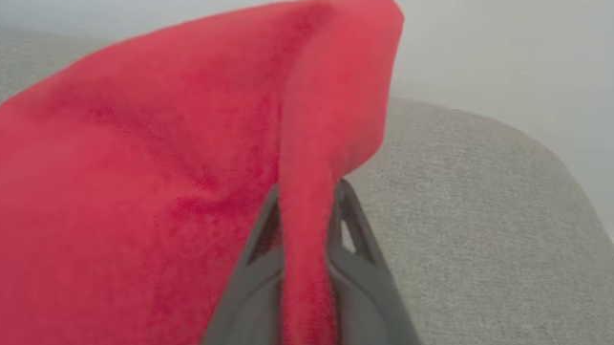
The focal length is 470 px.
How far is the spot at (16, 78) from me, looking through this camera?
26.4 cm
the depth at the spot at (178, 7)?
40.9 cm
i need the depth for the spot at (566, 249)
26.2 cm
